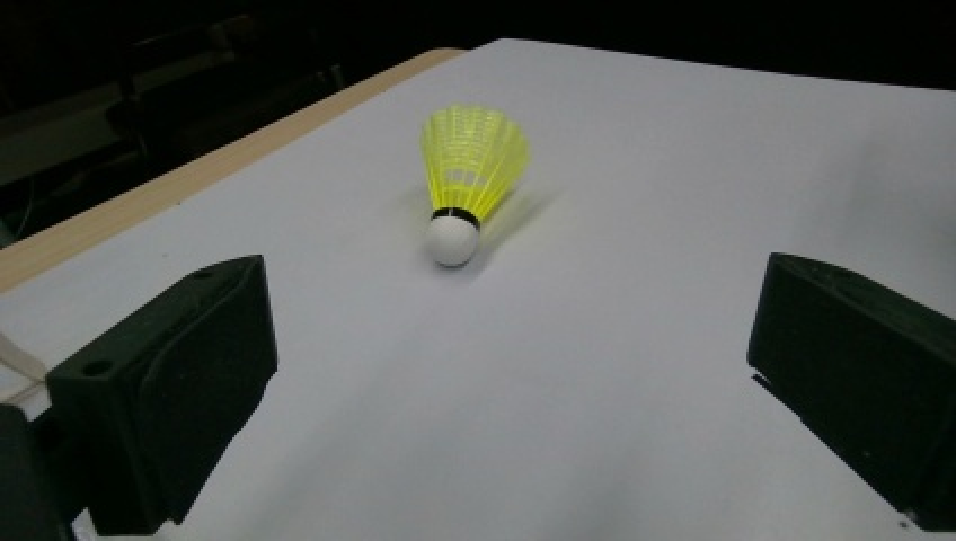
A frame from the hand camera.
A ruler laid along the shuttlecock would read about 7.5 cm.
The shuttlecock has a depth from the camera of 25.7 cm.
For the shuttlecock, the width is 4.7 cm.
